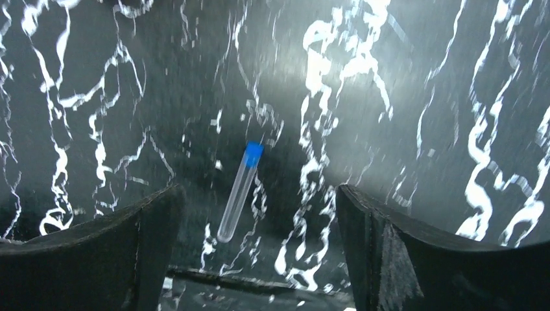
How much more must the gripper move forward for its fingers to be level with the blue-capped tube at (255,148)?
6.0 cm
